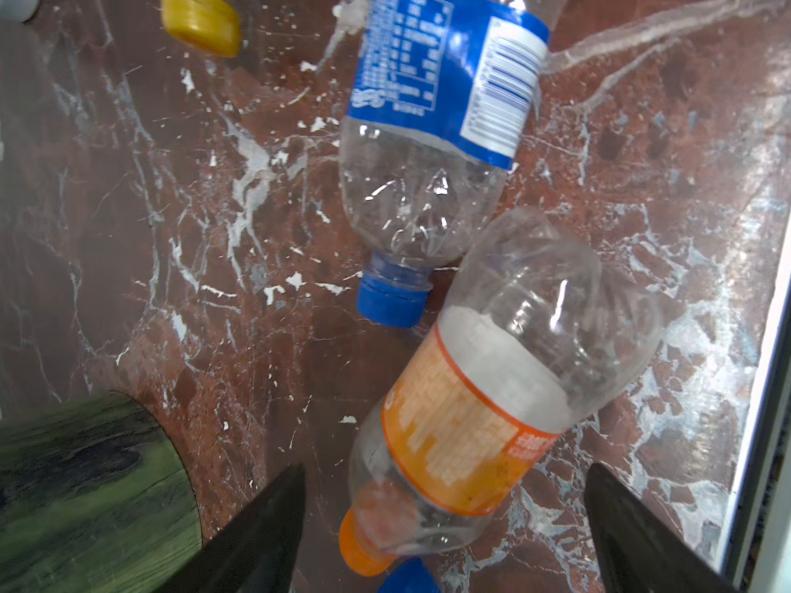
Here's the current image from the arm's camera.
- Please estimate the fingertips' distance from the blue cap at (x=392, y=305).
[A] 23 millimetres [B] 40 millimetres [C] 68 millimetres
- [C]
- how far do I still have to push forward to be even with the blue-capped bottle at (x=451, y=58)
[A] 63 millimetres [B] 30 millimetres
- [A]
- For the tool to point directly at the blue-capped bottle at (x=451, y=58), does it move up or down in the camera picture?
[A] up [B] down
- [A]
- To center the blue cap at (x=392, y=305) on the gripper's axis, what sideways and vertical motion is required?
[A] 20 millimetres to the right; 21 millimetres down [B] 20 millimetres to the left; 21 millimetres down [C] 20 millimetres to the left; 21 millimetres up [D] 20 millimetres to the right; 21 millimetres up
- [C]
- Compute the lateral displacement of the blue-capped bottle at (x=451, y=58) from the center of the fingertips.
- 4 millimetres to the right.
